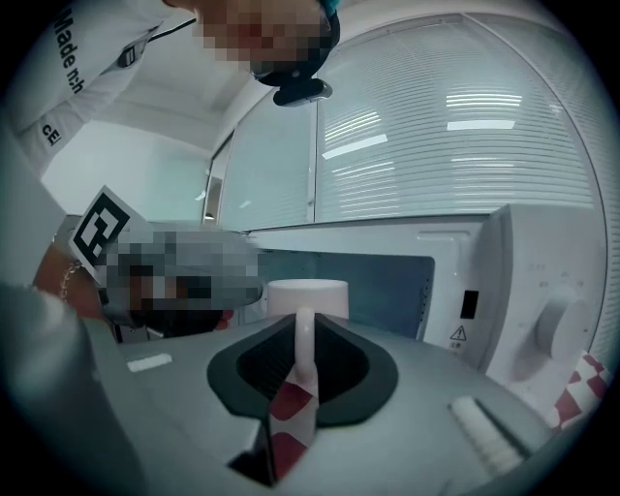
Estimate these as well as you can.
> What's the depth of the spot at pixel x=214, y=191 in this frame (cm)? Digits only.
206.5
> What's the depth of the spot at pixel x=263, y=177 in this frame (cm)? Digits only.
88.7
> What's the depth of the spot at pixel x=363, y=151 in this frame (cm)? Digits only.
49.2
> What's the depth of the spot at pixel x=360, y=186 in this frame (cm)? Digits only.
49.6
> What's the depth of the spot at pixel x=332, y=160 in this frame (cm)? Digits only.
57.3
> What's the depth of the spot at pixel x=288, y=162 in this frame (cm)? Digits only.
74.9
